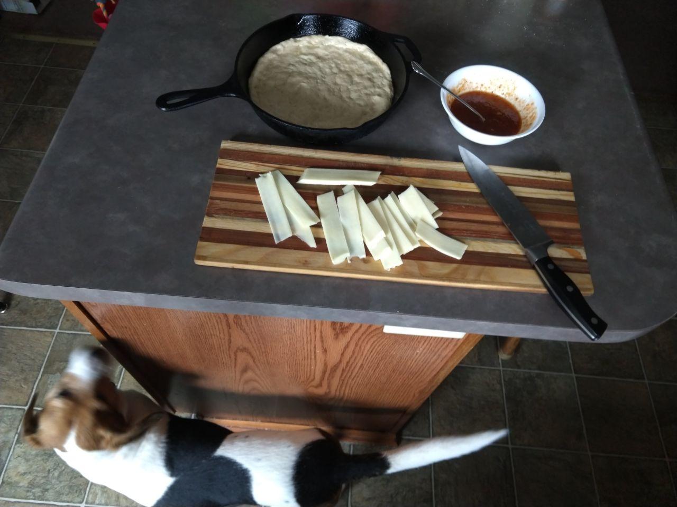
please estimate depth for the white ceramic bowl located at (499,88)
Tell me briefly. The white ceramic bowl located at (499,88) sits 103.8 cm from the camera.
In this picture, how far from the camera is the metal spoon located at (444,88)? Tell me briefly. From the lens, the metal spoon located at (444,88) is about 100.1 cm away.
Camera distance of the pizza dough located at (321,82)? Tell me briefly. The pizza dough located at (321,82) is at a depth of 101.6 cm.
